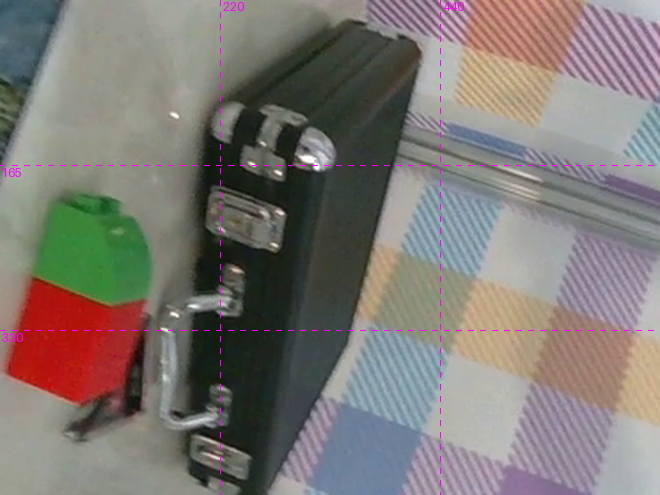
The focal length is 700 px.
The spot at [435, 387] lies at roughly 70 centimetres from the camera.
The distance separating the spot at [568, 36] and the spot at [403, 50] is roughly 19 centimetres.
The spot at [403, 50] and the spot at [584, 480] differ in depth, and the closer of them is the spot at [403, 50].
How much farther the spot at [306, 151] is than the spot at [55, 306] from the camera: 8 centimetres.
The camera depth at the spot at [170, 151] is 33 centimetres.
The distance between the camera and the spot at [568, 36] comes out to 57 centimetres.
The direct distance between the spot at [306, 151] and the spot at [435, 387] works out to 43 centimetres.
